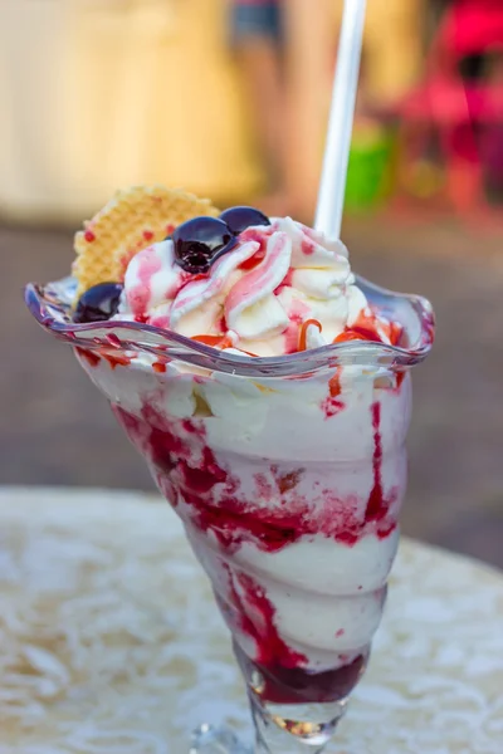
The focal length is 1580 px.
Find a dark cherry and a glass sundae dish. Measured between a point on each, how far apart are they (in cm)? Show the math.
Dark cherry: at (201, 243), depth ≈ 45.0 cm
Glass sundae dish: at (258, 429), depth ≈ 42.7 cm
Gap across the image ≈ 5.5 cm
Depth gap = 45.0 - 42.7 = 2.3 cm
Straight-line distance = √(gap across the image² + depth gap²) = √(5.5² + 2.3²) = 6.0 cm
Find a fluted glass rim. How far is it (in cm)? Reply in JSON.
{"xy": [213, 358], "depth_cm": 41.6}
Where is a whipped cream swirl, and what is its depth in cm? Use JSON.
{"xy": [250, 290], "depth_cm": 44.4}
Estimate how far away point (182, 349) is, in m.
0.420
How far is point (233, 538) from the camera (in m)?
0.451
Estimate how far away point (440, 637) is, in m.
0.574
